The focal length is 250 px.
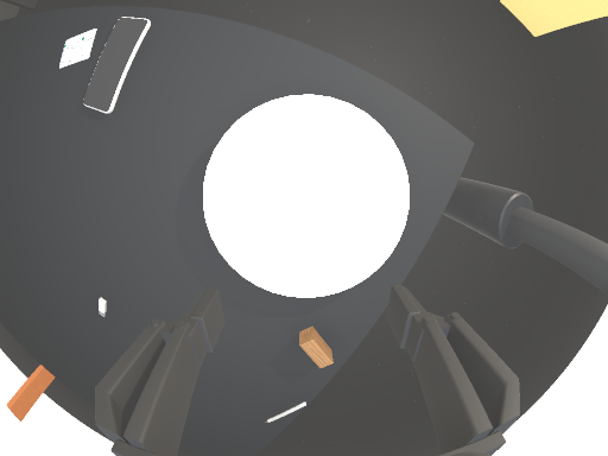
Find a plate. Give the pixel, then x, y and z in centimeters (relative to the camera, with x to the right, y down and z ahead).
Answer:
[305, 196], at (0.2, -3.6, 28.0)

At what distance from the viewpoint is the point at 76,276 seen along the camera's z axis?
0.313 meters

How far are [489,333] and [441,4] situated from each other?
192.9cm

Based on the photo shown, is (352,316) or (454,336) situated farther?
(352,316)

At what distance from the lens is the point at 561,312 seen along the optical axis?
1.282 metres

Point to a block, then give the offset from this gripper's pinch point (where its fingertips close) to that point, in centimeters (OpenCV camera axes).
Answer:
(316, 347), offset (1.6, 11.7, 17.4)

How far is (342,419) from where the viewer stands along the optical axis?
4.701ft

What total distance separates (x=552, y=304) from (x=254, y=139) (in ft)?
7.939

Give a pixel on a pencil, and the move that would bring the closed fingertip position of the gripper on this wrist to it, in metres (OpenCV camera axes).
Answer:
(286, 412), offset (-0.035, 0.322, 0.261)

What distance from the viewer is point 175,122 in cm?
25.3

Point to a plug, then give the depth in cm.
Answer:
(102, 306), 31.9 cm

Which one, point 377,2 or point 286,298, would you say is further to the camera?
point 377,2

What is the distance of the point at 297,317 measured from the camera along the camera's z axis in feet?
1.094

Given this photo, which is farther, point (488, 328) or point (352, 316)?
point (488, 328)

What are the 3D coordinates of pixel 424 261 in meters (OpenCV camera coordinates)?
(0.559, 0.157, 1.055)

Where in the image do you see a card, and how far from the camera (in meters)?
(83, 55), 0.205 meters

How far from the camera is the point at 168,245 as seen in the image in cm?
29.8

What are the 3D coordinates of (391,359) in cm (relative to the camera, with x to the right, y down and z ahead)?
(50.4, 75.7, 123.8)

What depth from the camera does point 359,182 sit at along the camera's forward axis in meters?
0.276

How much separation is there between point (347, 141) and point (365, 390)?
1586 millimetres

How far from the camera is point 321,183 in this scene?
0.905 feet

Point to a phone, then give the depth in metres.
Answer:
(115,63), 0.213 metres

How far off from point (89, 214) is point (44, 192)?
0.461ft
